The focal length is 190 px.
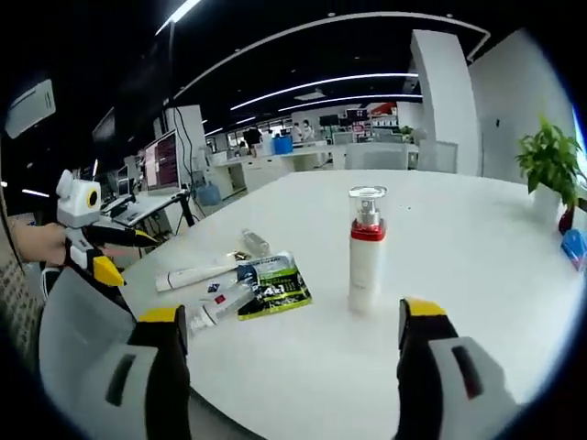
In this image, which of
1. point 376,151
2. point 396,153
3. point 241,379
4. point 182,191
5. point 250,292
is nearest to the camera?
point 241,379

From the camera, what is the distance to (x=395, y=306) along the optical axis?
0.23 meters

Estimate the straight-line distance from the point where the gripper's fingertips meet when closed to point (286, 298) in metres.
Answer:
0.17

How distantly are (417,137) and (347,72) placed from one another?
2.24 meters

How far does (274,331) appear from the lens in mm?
231

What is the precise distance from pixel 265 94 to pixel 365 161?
15.120 feet

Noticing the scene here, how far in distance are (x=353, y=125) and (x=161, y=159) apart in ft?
16.54

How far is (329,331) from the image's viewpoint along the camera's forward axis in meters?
0.22

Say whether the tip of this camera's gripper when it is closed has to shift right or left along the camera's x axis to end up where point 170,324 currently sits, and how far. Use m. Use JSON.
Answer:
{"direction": "left", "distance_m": 0.071}

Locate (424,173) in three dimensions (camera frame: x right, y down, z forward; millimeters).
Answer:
(698, -242, 823)

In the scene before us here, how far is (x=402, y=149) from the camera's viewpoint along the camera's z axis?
1035mm

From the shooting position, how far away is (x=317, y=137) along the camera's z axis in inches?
200.37

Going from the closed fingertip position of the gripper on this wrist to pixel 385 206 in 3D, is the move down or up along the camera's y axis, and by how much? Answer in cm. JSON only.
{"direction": "up", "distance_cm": 9.5}

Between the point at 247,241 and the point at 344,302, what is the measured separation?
0.28 m

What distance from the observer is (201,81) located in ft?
9.66

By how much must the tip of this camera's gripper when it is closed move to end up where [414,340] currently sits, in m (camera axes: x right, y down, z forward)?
(0.042, -0.002, -0.069)

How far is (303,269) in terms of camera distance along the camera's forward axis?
0.35 m

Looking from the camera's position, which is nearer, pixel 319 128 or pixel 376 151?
pixel 376 151

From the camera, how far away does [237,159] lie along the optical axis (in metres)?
3.57

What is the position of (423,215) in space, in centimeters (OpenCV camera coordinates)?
(36.0, -1.0, 44.0)

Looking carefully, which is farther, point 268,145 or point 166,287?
point 268,145

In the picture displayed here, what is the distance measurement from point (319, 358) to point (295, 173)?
112.3 centimetres

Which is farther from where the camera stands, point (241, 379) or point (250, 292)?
point (250, 292)

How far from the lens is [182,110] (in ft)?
12.55

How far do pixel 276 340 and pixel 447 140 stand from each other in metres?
2.78

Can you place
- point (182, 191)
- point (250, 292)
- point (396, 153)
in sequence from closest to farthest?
point (250, 292), point (182, 191), point (396, 153)

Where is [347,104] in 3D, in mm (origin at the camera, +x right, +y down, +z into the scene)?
(1684, -3517, 4937)
